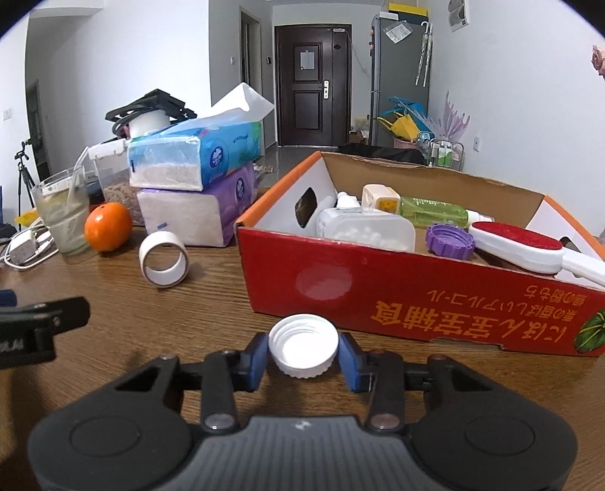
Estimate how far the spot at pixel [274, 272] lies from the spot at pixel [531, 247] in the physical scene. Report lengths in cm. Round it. 21 centimetres.
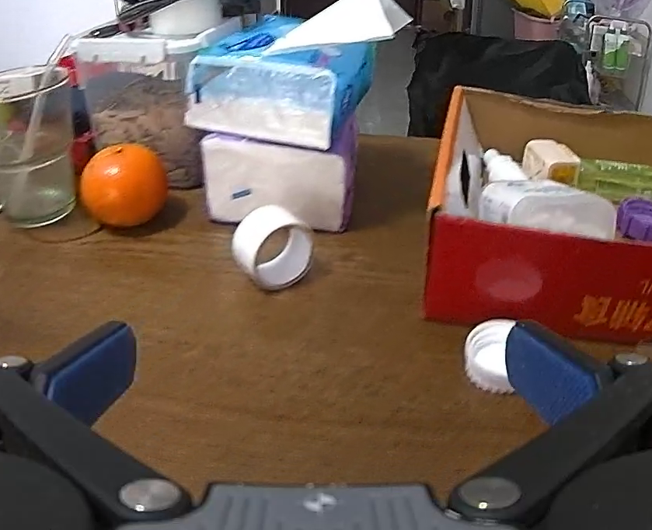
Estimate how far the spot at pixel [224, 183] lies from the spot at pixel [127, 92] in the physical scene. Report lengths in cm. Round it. 11 centimetres.
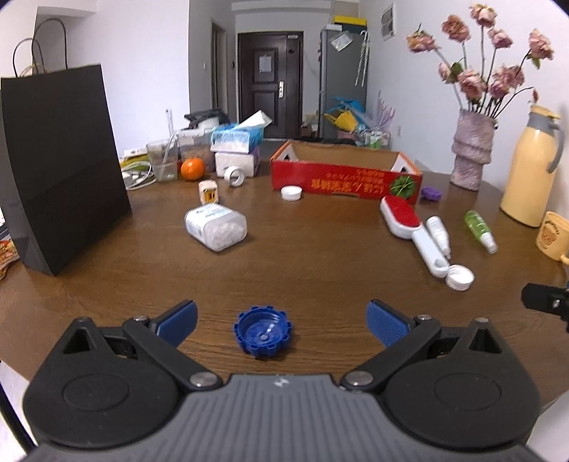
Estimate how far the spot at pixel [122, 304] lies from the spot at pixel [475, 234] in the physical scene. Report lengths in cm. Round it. 59 centimetres.
